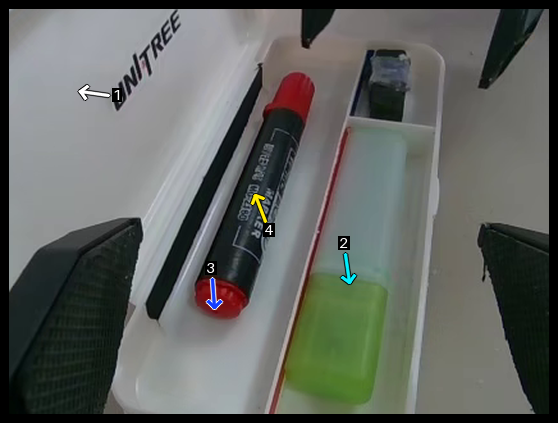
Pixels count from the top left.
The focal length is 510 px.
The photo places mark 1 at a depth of 144 mm.
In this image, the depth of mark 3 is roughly 173 mm.
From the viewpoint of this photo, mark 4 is 190 mm away.
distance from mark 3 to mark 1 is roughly 81 mm
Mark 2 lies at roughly 173 mm from the camera.
